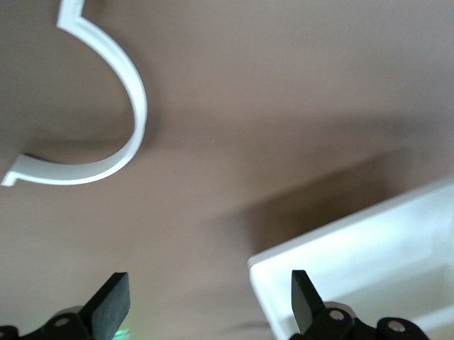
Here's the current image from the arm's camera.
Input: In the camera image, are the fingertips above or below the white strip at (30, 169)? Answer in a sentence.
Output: The fingertips appear below the white strip at (30, 169) in the camera image.
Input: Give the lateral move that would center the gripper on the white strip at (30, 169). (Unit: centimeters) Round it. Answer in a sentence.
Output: The off-center distance of the white strip at (30, 169) from the gripper centerline is 18 centimeters to the left.
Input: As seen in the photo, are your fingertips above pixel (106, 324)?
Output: Yes.
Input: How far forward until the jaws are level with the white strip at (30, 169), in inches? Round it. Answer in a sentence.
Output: The fingertips would come level with the white strip at (30, 169) after a forward move of 4 inches.
